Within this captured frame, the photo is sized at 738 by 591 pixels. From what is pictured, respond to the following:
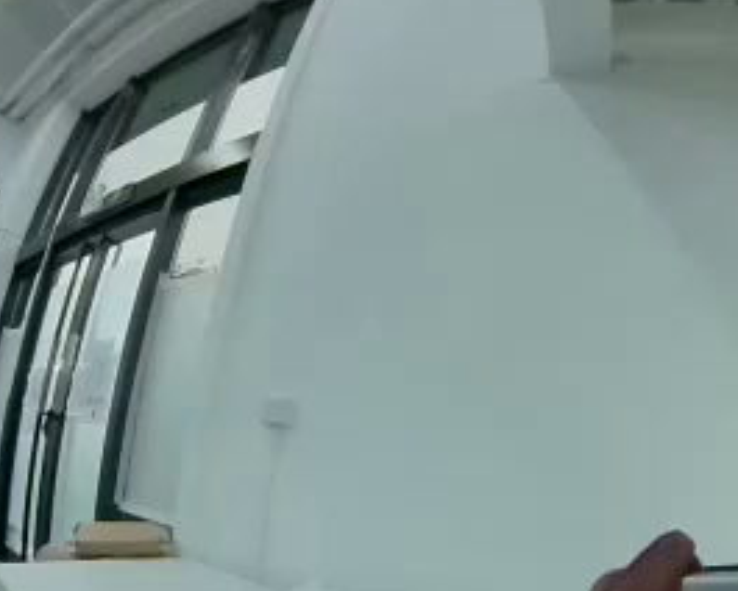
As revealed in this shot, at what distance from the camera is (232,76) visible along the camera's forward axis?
3.049 metres

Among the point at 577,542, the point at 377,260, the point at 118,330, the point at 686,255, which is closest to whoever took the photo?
the point at 577,542

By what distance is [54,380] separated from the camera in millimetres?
2487

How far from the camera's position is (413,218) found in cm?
131.3

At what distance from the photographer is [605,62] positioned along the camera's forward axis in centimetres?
127.1

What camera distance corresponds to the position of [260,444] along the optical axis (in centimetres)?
120.3

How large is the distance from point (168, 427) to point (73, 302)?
5.000 feet

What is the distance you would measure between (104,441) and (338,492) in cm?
160.7

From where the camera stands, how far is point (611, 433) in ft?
2.640

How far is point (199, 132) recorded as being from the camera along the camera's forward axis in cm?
281.6

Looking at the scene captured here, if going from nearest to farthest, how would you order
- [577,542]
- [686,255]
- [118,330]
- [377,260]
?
[577,542]
[686,255]
[377,260]
[118,330]

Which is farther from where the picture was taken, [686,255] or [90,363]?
[90,363]

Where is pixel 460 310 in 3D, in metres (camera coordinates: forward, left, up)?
(1.103, -0.240, -0.035)

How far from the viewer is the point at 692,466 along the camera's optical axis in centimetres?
69.6

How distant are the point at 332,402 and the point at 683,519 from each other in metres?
0.928

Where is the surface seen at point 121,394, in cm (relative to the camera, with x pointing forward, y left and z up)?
(205.2, 132.3, -45.7)

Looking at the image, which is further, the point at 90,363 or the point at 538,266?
the point at 90,363

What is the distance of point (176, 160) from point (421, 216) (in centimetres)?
228.5

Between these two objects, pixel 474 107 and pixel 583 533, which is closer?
pixel 583 533

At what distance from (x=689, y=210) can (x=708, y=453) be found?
2.084 feet

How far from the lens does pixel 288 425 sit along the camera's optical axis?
118.5 cm

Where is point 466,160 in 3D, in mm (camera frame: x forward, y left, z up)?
(1335, -296, 432)

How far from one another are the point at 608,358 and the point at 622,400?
105 millimetres
